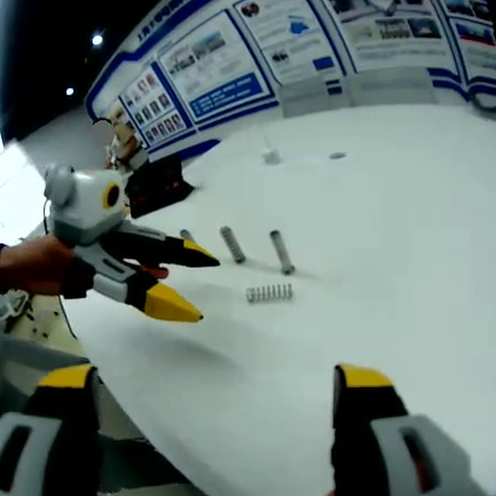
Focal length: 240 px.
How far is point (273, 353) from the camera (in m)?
0.209
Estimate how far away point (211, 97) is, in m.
2.289
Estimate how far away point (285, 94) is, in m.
1.630
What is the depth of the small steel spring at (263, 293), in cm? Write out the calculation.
True span ≈ 5.2 cm
Edge pixels: (246, 295), (292, 290)
Span in pixels = √((292 − 246)² + (295 − 290)²) = 46 px
Depth = focal length × true span ÷ span in pixels = 240 × 5.2 ÷ 46 = 27.1 cm
